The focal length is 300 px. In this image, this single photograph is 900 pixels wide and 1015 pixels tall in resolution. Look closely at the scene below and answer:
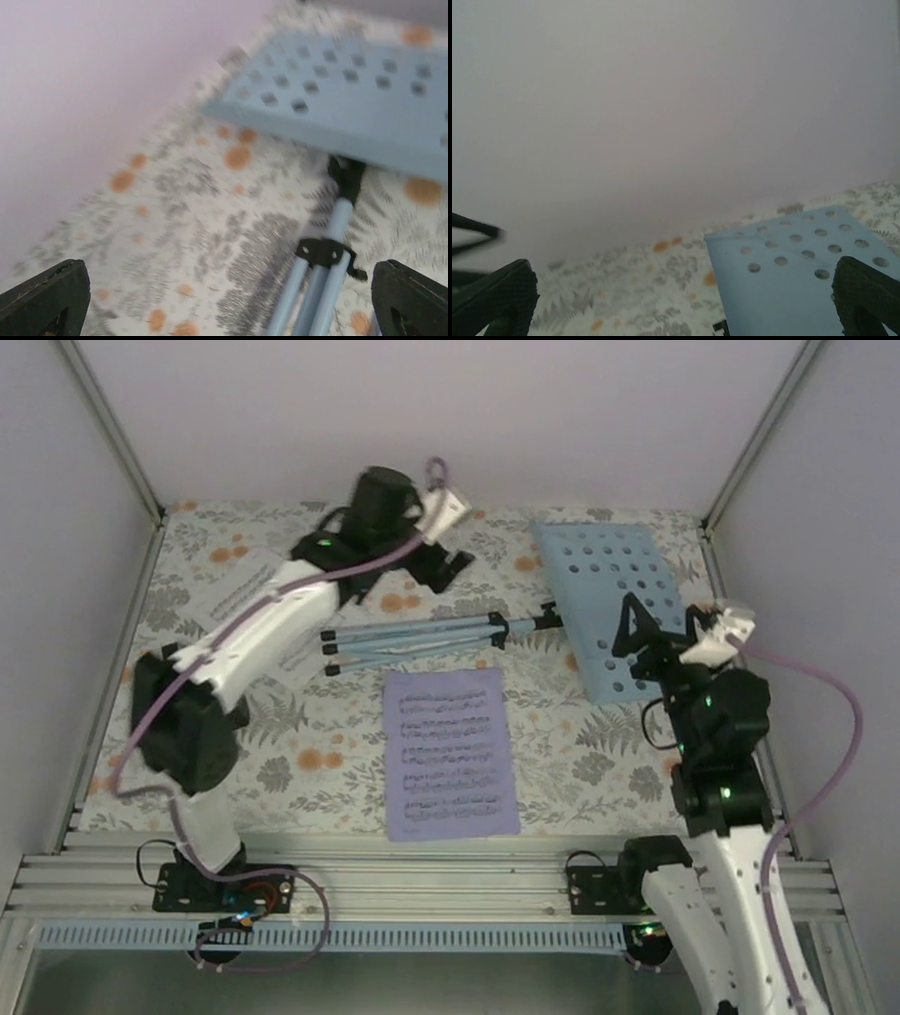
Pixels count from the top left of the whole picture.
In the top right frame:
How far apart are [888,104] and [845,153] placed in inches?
4.39

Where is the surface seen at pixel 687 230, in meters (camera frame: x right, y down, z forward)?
(0.026, 0.148, 0.710)

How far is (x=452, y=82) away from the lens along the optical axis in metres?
0.604

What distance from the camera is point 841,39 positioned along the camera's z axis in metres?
0.494

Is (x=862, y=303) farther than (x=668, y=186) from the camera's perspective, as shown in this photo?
No

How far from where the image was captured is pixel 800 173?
61.4 centimetres

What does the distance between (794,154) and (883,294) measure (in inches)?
22.12

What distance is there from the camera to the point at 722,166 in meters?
0.625

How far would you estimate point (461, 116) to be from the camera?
63.7 centimetres

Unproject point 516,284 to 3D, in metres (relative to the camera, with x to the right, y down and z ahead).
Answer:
(-0.046, 0.033, 0.086)

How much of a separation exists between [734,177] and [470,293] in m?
0.590

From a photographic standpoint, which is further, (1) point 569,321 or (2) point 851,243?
(1) point 569,321

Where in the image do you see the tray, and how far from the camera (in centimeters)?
[802, 280], 47.1 centimeters

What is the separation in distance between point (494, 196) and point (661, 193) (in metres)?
0.409

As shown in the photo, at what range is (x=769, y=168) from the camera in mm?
617

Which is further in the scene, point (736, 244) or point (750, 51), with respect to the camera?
point (736, 244)

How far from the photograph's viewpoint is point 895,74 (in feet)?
1.677

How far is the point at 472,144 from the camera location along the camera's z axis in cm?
66.5
